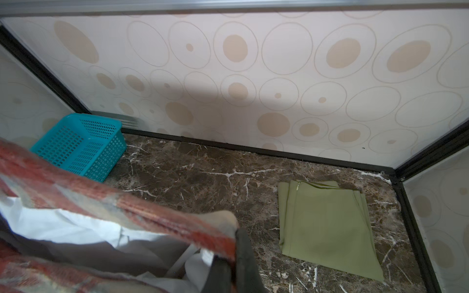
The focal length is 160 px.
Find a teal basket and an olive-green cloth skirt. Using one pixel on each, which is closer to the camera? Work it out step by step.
Teal basket: pixel (83, 145), depth ~ 66.4 cm
Olive-green cloth skirt: pixel (326, 234), depth ~ 41.3 cm
Comparison: 41.3 < 66.4
Answer: olive-green cloth skirt
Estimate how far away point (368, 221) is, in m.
0.430
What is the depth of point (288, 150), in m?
0.608
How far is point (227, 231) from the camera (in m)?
0.087
